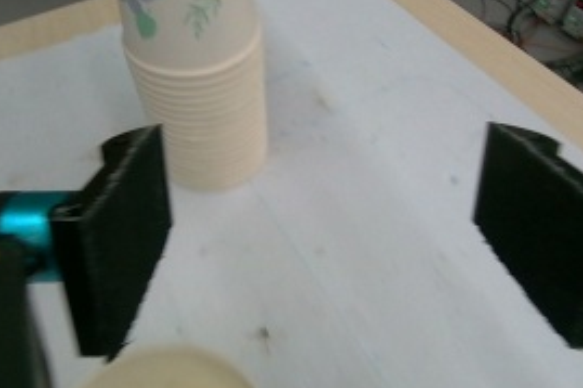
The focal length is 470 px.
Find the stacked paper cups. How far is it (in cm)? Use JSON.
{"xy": [189, 42], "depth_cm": 21.3}
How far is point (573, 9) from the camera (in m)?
1.390
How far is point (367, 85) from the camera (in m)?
0.356
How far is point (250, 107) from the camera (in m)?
0.260
